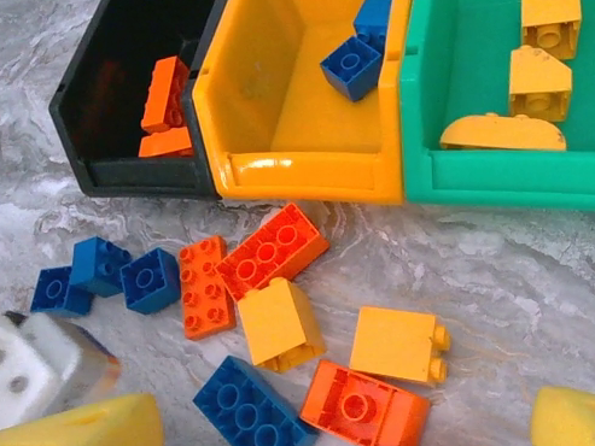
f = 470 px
**Which side of the green bin at (519,175) do I nudge, left or right, so it ends up closer to the middle of the image?
A) right
B) left**
A

**Poking the green bin at (519,175) so it moves away from the image's vertical centre line: right or left side?
A) left
B) right**
A

